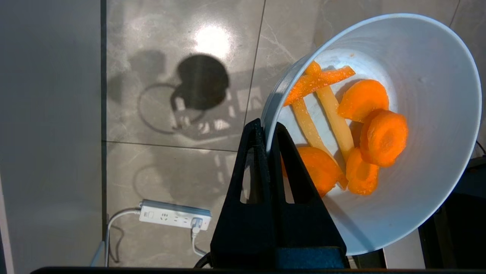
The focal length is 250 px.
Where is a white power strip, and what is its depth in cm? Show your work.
Pixel: (159, 212)
Endpoints: (140, 210), (210, 220)
Span in pixels = sqrt((210 - 140)**2 + (220 - 210)**2) = 71 px
Physical span ~ 20.9 cm
Depth = focal length * physical span / span in pixels = 250 * 20.9 / 71 = 73.6 cm
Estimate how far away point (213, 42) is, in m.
0.63
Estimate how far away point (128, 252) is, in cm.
78.7
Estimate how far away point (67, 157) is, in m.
0.40
